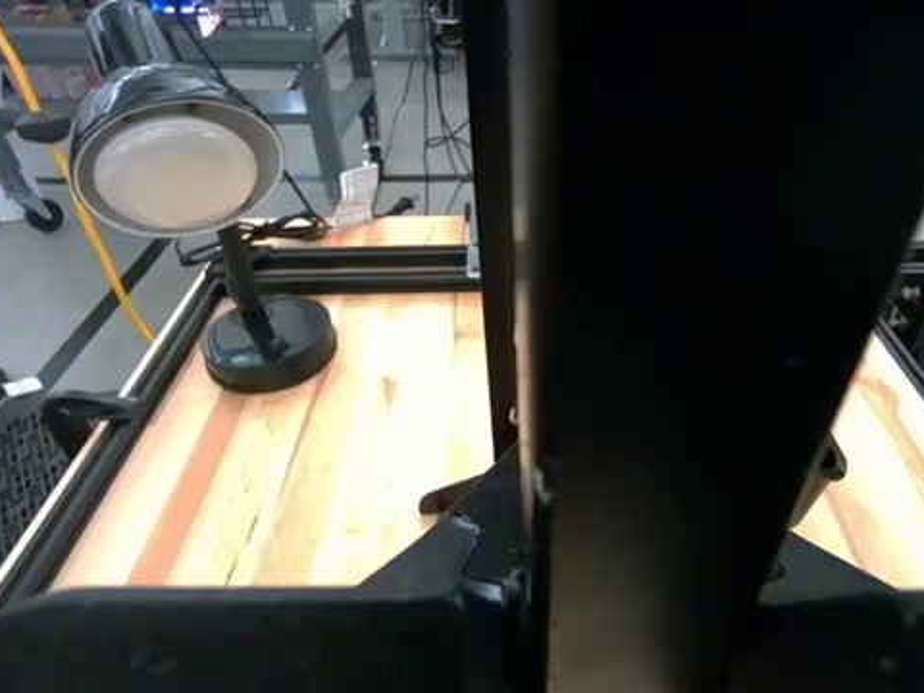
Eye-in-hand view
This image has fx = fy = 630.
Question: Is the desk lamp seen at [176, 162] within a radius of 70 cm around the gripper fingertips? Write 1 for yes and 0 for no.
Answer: 1

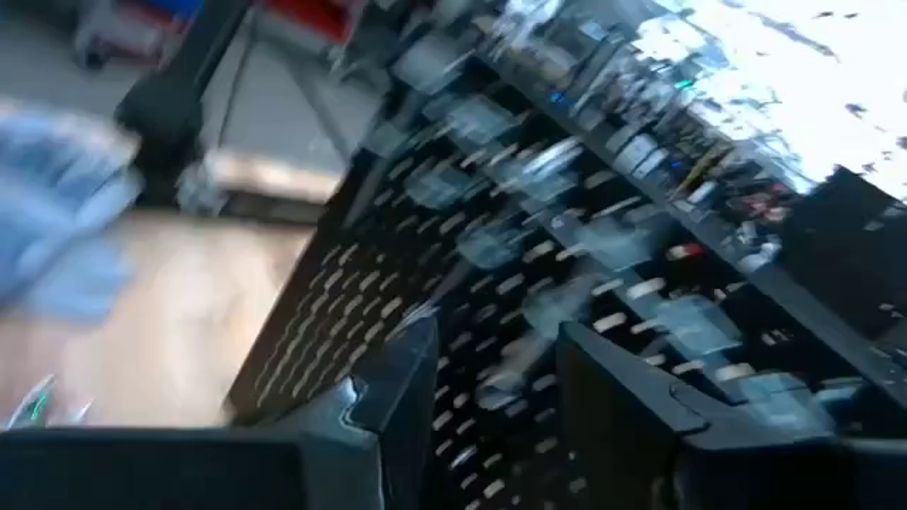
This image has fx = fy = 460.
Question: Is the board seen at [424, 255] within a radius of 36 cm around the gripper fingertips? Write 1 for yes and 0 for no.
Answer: 1

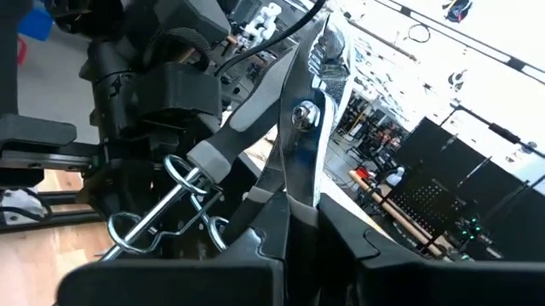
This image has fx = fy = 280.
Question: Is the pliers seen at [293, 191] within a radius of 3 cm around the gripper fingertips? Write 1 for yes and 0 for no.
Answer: 1

